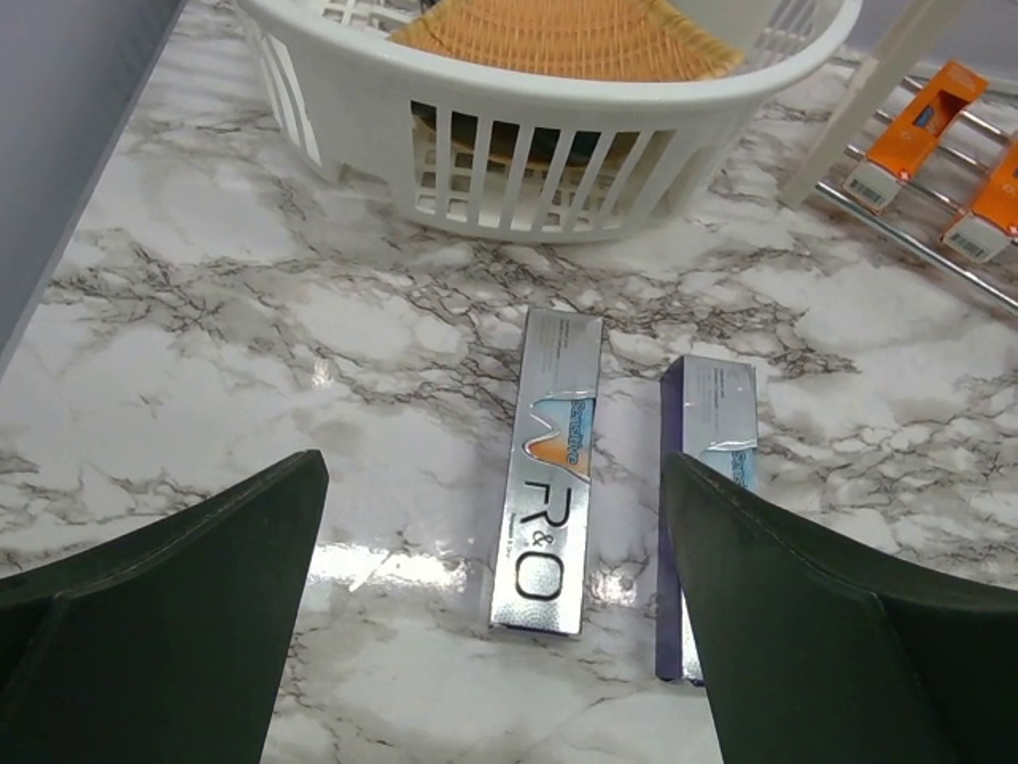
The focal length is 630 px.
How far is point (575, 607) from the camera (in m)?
0.32
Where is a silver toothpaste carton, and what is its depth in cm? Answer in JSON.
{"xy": [543, 541], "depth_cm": 32.6}
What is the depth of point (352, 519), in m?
0.36
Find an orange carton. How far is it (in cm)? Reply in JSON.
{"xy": [910, 139], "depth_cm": 45.4}
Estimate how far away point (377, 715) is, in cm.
32.1
